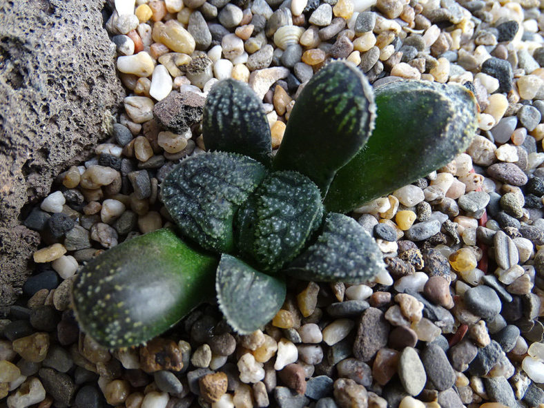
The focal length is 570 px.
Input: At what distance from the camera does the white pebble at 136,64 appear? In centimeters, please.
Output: 10.1 centimeters.
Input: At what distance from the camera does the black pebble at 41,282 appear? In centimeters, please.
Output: 9.1 centimeters.
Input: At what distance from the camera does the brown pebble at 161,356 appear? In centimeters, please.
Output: 8.0 centimeters.
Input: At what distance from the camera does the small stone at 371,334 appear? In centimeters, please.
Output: 8.2 centimeters.
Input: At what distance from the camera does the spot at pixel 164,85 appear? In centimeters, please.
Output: 10.1 centimeters.
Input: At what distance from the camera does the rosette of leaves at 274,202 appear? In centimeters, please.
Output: 8.3 centimeters.
